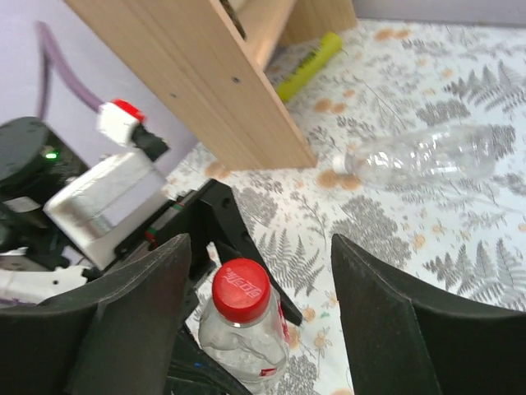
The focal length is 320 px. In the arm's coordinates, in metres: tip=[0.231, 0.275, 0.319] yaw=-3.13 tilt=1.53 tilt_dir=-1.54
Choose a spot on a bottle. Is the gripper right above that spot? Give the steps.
Bottle: at (243, 333)
Spot straight below the gripper: (394, 361)
Gap right in the picture ≈ -0.036 m
Gap up in the picture ≈ -0.025 m, ignoring height (the point only appears above the landing spot because of the viewpoint)
Picture right, in the arm's axes = (cos(yaw), sin(yaw)) = (cos(-3.13), sin(-3.13)) = (-1.000, -0.012)
Picture up, in the arm's axes = (-sin(yaw), cos(yaw)) = (0.012, -1.000)
Move = gap right * picture right + gap up * picture up = -0.036 * (-1.000, -0.012) + (-0.025) * (0.012, -1.000) = (0.036, 0.025) m
New position = tip + move = (0.231, 0.275) + (0.036, 0.025) = (0.267, 0.300) m
Distance to move = sqrt(0.036^2 + 0.025^2) = 0.044 m
Lined up (within 0.02 m)? 0.044 >= 0.02, so no
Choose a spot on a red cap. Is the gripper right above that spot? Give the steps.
Red cap: at (242, 283)
Spot straight below the gripper: (394, 361)
Gap right in the picture ≈ -0.019 m
Gap up in the picture ≈ -0.011 m, ignoring height (the point only appears above the landing spot because of the viewpoint)
Picture right, in the arm's axes = (cos(yaw), sin(yaw)) = (cos(-3.13), sin(-3.13)) = (-1.000, -0.012)
Picture up, in the arm's axes = (-sin(yaw), cos(yaw)) = (0.012, -1.000)
Move = gap right * picture right + gap up * picture up = -0.019 * (-1.000, -0.012) + (-0.011) * (0.012, -1.000) = (0.019, 0.011) m
New position = tip + move = (0.231, 0.275) + (0.019, 0.011) = (0.250, 0.286) m
Distance to move = sqrt(0.019^2 + 0.011^2) = 0.022 m
Lined up (within 0.02 m)? 0.022 >= 0.02, so no
